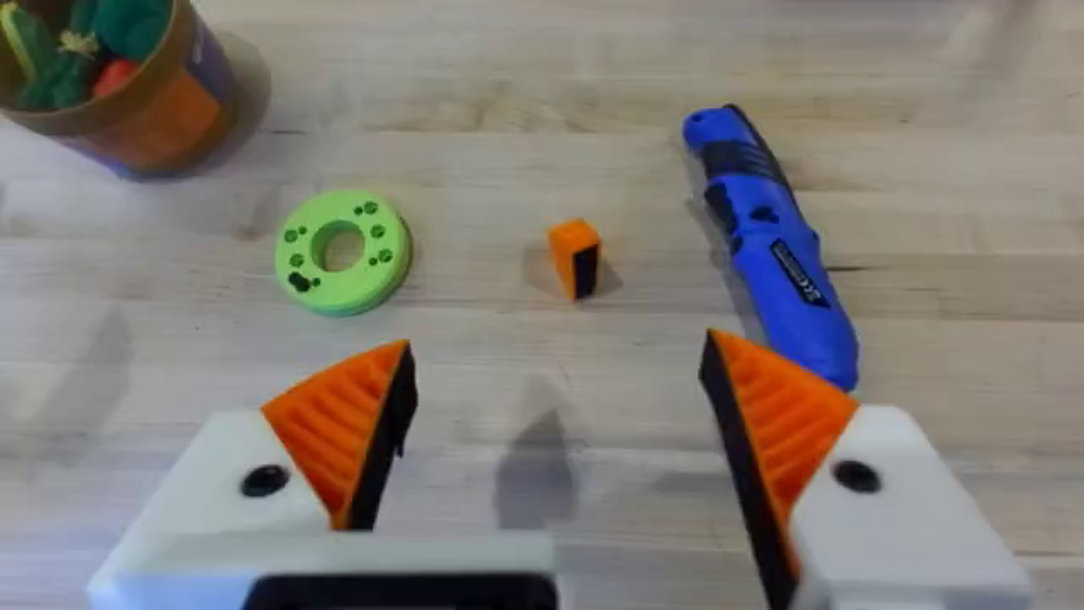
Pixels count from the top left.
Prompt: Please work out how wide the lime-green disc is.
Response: 91 mm

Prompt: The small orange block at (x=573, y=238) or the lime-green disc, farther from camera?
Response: the lime-green disc

